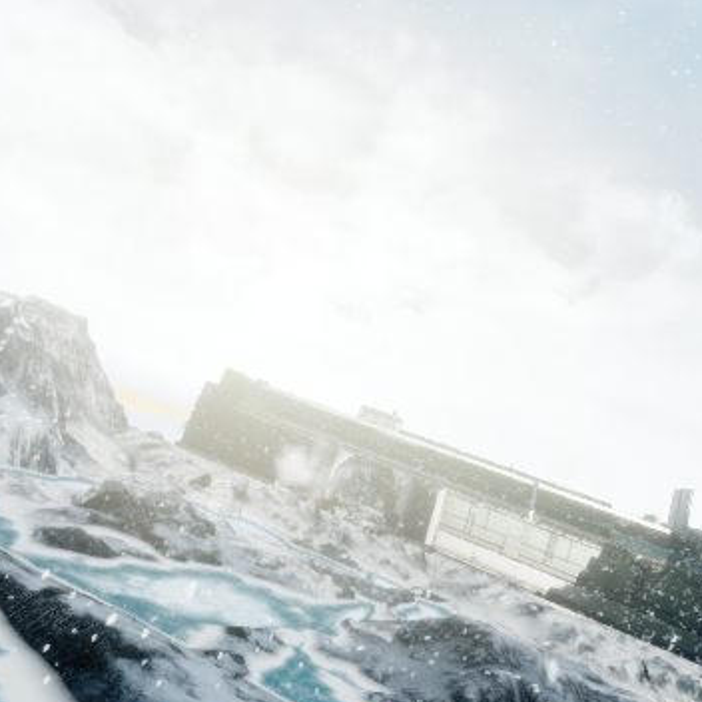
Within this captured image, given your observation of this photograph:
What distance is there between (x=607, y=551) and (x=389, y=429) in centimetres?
1173

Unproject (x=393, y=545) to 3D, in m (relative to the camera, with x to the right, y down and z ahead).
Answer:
(1.64, 8.10, 29.21)

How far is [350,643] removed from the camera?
1706 centimetres

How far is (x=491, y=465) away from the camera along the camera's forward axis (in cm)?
3625

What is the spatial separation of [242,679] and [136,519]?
819 centimetres

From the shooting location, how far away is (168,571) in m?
17.3

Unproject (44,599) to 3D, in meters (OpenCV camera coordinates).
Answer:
(-5.39, 4.26, 11.48)

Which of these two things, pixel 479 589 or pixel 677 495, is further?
pixel 677 495

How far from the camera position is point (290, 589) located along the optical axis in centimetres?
1970

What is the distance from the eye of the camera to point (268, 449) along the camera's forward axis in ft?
114

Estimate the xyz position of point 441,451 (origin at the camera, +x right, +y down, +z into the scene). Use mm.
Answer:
(4642, 5157, 36001)

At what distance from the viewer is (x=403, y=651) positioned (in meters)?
16.9

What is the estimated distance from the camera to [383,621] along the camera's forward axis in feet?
62.9

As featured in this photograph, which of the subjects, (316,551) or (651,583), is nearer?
(316,551)

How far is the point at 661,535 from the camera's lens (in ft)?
108

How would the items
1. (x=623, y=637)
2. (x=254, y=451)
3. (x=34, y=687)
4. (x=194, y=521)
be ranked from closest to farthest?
(x=34, y=687) → (x=194, y=521) → (x=623, y=637) → (x=254, y=451)

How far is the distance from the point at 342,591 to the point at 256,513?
8279 millimetres

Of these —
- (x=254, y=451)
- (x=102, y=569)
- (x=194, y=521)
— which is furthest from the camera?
(x=254, y=451)

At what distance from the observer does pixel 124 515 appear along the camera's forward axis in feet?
62.3

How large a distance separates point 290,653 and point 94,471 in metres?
12.9

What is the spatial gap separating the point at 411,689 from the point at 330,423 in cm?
2182

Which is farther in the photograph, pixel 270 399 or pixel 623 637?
pixel 270 399

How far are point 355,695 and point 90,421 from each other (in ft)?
67.3
